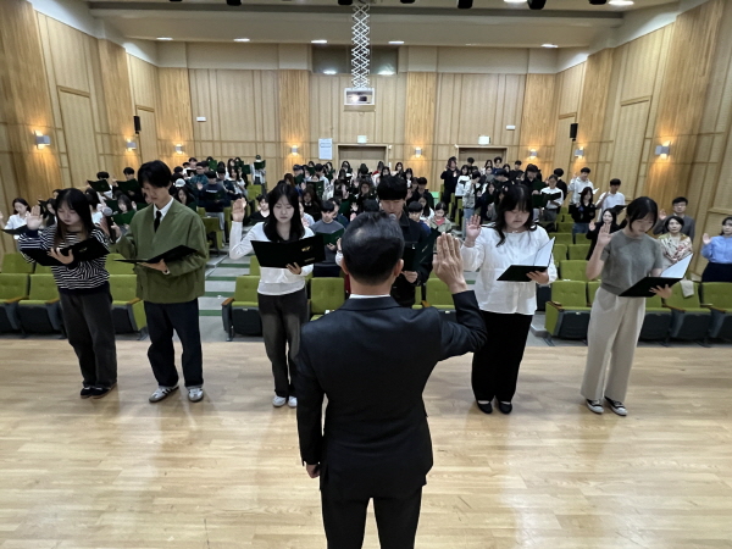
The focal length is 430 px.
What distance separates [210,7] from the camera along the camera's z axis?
1095cm

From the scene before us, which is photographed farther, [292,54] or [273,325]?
[292,54]

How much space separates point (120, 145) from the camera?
12438mm

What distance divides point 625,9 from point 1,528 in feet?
46.1

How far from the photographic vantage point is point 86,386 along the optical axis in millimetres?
3404

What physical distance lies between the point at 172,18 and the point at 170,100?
456cm

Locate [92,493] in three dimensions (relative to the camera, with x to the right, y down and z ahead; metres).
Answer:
(-1.55, 1.24, 2.43)

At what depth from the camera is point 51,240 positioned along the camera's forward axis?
3.00m

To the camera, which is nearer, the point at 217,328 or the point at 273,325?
the point at 273,325

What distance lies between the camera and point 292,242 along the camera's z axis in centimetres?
259

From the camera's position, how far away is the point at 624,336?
3139 millimetres

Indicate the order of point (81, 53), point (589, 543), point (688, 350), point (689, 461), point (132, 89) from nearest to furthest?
point (589, 543) < point (689, 461) < point (688, 350) < point (81, 53) < point (132, 89)

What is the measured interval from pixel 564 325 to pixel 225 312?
375cm

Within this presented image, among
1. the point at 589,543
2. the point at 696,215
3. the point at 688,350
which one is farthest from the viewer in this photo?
the point at 696,215

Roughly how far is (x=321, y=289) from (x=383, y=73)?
42.5 feet

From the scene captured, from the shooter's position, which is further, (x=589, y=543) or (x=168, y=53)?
(x=168, y=53)

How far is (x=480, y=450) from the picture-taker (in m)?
2.84

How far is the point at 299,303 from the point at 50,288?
3.49 meters

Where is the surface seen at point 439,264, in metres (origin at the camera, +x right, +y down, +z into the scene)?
(0.23, -0.03, 1.36)

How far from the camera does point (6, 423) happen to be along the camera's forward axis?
9.96 feet

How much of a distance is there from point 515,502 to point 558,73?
16.4 metres

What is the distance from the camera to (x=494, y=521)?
7.49ft

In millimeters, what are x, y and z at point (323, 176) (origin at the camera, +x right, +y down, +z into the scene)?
(-1178, -2749, 11984)
